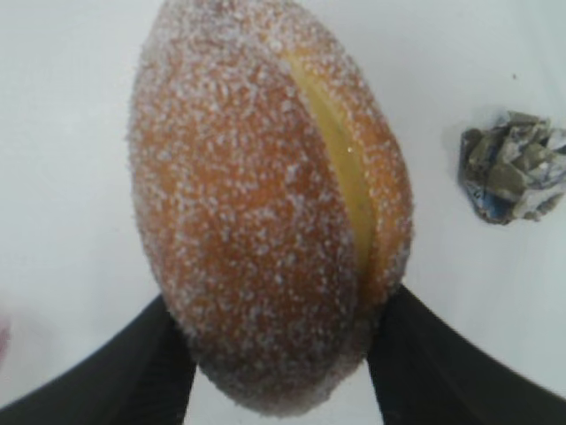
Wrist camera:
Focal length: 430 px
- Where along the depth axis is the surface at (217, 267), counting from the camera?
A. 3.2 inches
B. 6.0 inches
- A
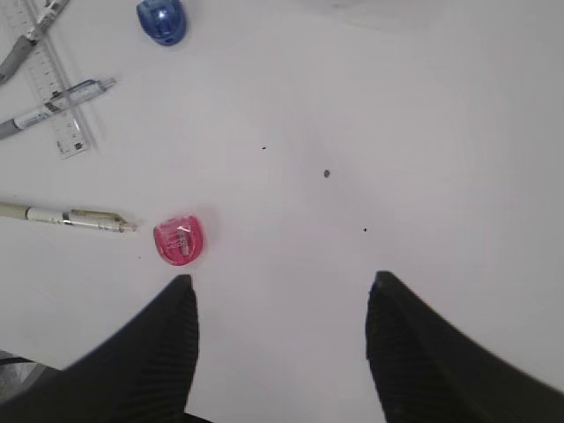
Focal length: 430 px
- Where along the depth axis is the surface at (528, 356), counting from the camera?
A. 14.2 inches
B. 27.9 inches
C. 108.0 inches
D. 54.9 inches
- A
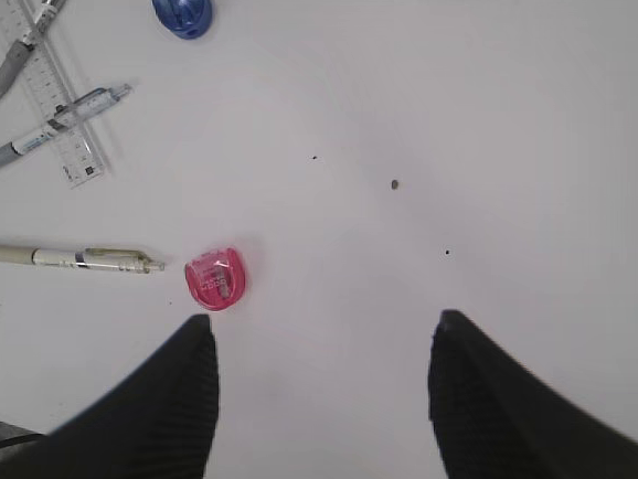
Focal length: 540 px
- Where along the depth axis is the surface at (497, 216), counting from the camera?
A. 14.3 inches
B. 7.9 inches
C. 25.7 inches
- A
